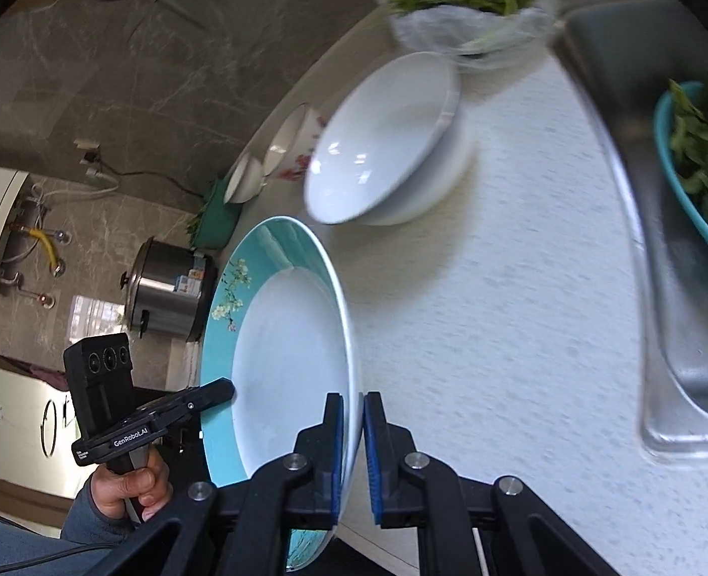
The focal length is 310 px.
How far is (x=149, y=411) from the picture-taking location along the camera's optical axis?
0.589 ft

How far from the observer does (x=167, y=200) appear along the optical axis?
0.803m

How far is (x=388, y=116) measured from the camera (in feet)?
0.791

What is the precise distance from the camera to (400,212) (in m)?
0.173

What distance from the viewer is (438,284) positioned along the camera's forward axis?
0.189 metres

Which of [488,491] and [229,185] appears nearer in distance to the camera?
[488,491]

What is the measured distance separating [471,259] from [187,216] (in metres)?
0.967

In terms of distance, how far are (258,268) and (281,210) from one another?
287mm

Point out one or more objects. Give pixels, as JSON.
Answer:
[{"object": "sink", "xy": [673, 277]}]

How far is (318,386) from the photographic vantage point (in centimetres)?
14.6

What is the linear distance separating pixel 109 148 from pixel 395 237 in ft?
2.553

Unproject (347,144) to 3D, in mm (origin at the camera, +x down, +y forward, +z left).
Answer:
(-129, 255, 5)

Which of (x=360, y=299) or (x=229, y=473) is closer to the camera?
(x=229, y=473)

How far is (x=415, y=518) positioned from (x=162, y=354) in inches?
37.60

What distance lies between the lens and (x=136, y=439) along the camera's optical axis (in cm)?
15.7

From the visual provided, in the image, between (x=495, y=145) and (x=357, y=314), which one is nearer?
(x=495, y=145)

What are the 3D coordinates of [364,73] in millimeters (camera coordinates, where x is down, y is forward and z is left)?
(-321, 378, -18)

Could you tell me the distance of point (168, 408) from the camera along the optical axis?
0.184 meters
